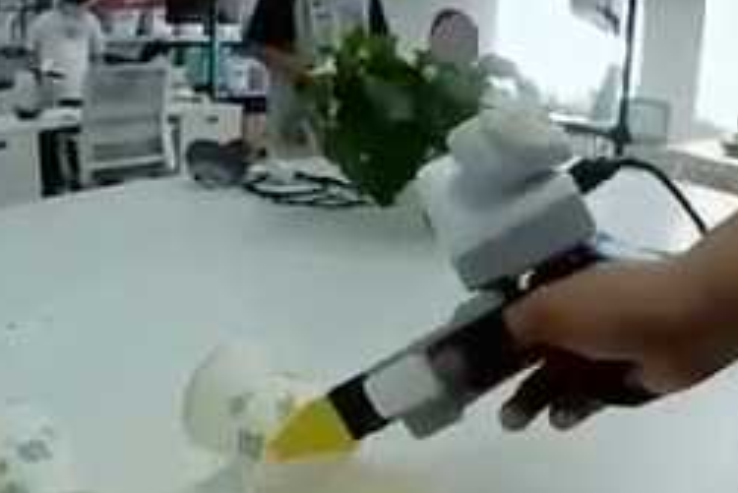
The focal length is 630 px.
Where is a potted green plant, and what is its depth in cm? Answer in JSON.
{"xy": [382, 113], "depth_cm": 81.0}
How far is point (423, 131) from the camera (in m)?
0.839
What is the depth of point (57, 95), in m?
3.444
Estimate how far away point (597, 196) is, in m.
1.408
